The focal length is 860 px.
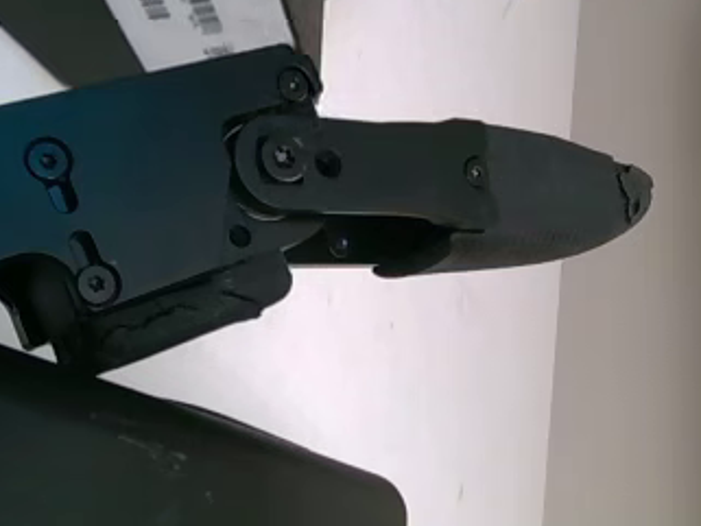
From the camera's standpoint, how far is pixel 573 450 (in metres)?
0.771

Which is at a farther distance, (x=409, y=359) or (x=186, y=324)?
(x=409, y=359)

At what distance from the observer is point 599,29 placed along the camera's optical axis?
924mm

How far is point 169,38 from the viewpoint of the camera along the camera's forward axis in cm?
20.3

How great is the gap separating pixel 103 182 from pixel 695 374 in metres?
0.761

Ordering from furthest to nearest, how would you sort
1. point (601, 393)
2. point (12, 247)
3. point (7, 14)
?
point (601, 393)
point (7, 14)
point (12, 247)

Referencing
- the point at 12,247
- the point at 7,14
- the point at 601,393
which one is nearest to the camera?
the point at 12,247

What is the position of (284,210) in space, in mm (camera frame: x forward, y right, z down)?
(84, -6, -5)

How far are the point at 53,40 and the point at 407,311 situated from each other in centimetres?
23.8

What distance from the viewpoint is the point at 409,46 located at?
1.490 feet

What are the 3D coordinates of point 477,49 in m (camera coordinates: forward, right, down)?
(0.560, 0.082, -0.139)

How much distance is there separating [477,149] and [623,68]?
0.867 meters

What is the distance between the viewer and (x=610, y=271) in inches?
32.37

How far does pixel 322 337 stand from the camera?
337 millimetres

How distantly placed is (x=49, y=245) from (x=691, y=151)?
0.850 metres

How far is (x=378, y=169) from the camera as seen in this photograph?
0.294 ft

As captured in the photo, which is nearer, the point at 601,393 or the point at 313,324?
the point at 313,324

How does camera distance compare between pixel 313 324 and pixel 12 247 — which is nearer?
pixel 12 247

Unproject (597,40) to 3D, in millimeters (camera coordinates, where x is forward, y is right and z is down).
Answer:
(921, 264, -239)

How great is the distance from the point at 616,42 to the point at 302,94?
0.897 meters

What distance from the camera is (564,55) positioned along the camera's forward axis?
79.2 cm

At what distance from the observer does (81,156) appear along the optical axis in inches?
3.00
